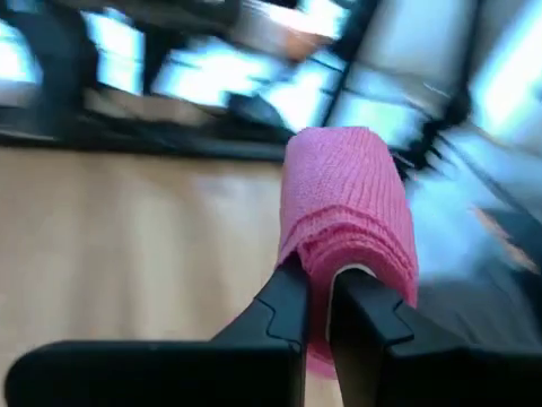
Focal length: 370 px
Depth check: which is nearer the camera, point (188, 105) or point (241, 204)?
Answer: point (241, 204)
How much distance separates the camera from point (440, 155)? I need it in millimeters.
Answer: 700
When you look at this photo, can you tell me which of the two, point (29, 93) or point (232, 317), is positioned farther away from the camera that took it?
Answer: point (29, 93)
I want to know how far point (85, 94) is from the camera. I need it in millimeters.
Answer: 497
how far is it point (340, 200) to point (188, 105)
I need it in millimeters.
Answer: 585
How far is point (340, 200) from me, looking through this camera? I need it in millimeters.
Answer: 106
